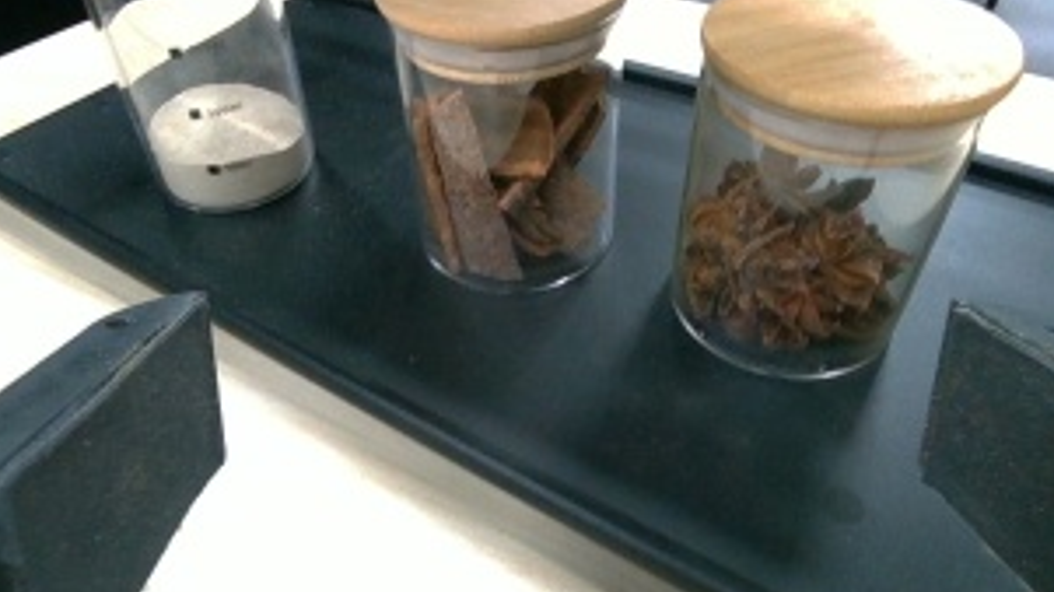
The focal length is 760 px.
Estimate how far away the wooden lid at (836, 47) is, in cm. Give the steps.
Physical size ~ 6.4 cm
Opposite edges: (704, 29), (1016, 73)
Size in pixels = sqrt((1016 - 704)**2 + (73 - 29)**2) = 315 px
Depth = focal length * physical size / size in pixels = 760 * 6.4 / 315 = 15.4 cm
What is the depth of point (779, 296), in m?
0.191
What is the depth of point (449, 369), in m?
0.214
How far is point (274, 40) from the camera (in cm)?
24.8
